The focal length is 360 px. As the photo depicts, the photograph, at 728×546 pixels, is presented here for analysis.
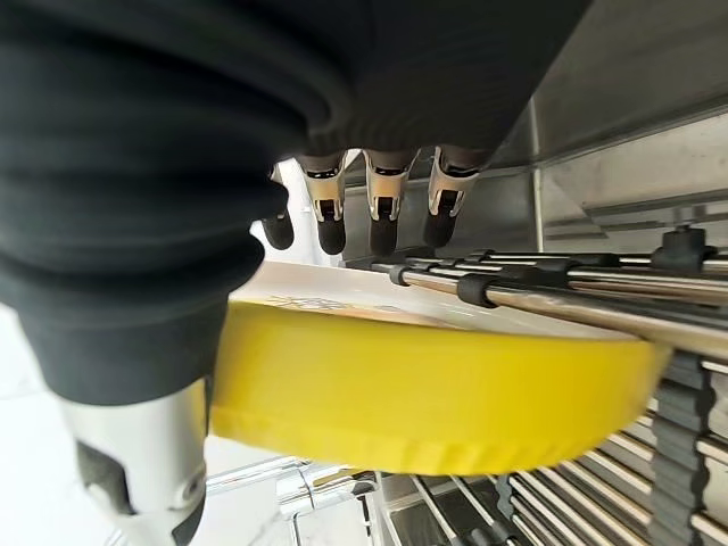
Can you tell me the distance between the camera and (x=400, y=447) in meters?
0.095

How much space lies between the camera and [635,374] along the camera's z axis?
0.347 feet

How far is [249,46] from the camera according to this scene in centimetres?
4.3

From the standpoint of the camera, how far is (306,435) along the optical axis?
9.5 cm

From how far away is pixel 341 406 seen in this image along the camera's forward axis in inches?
3.69

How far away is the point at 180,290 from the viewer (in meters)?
0.055

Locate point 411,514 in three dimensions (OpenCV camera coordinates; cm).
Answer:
(6.8, 22.9, 37.5)

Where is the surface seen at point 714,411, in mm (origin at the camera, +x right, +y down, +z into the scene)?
(114, 36, 110)

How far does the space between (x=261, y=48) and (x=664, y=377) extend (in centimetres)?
14.3

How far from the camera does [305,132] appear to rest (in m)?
0.064

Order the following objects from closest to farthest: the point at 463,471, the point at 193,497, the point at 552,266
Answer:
1. the point at 193,497
2. the point at 463,471
3. the point at 552,266

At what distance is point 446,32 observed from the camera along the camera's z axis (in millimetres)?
54

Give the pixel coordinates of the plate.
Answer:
(455, 411)

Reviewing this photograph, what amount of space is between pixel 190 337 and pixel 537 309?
0.119m

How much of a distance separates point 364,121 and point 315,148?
0.018 metres

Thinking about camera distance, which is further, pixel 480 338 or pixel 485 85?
pixel 480 338

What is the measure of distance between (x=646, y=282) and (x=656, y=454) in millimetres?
63

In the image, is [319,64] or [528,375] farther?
[528,375]
